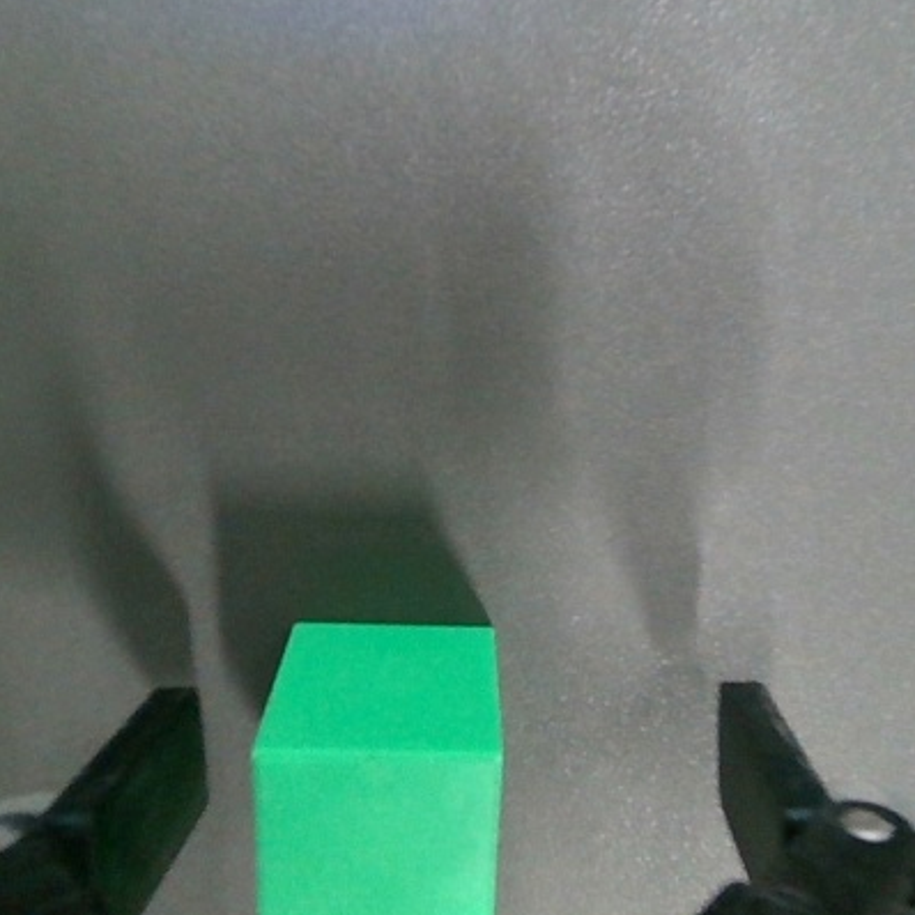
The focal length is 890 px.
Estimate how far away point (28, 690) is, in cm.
15.1
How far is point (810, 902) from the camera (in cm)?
8.7
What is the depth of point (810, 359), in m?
0.143
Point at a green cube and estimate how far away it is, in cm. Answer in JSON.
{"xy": [378, 755], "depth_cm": 12.1}
